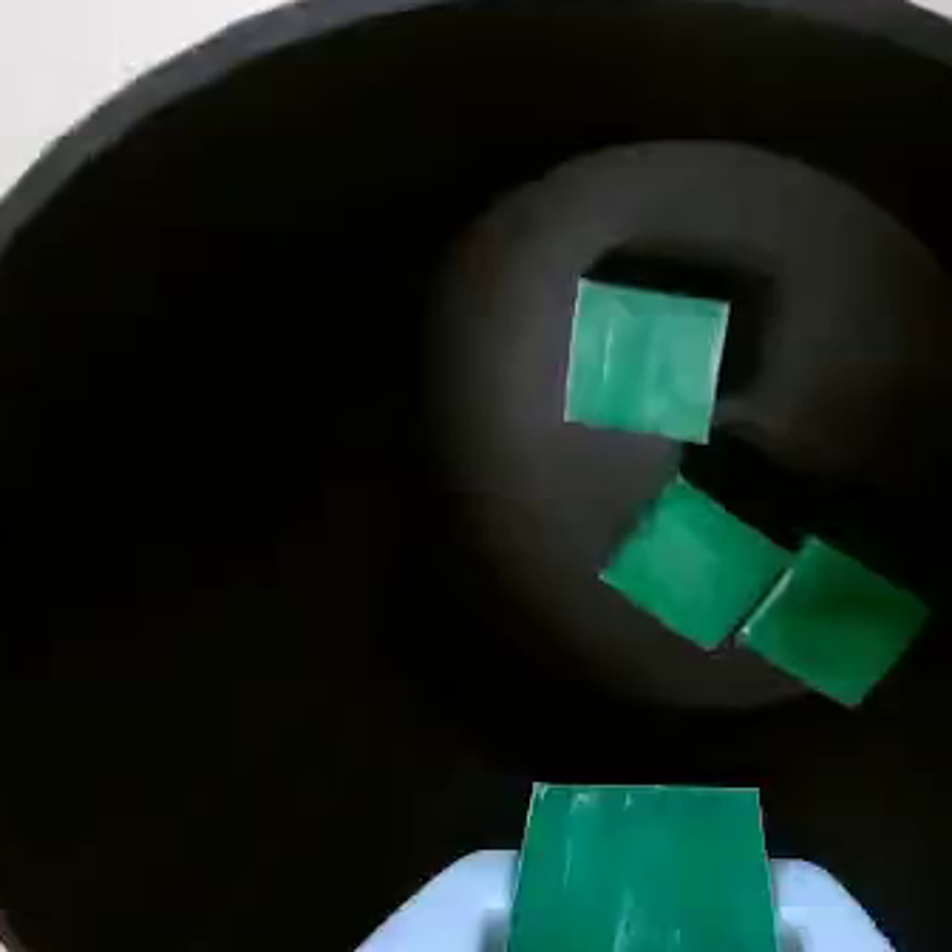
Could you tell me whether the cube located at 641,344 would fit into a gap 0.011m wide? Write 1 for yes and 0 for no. 0
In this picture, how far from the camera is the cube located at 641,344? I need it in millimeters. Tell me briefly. From the viewpoint of this photo, the cube located at 641,344 is 147mm away.
